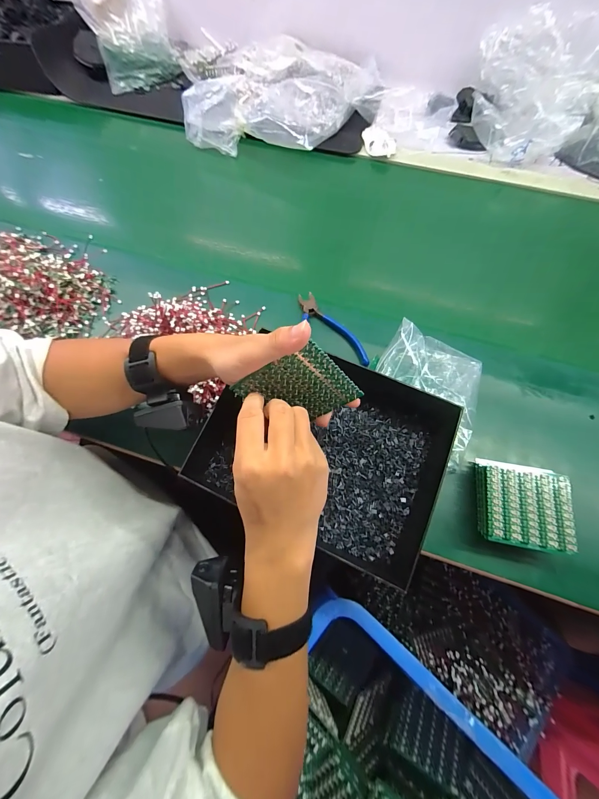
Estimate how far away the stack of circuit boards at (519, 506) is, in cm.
33.8
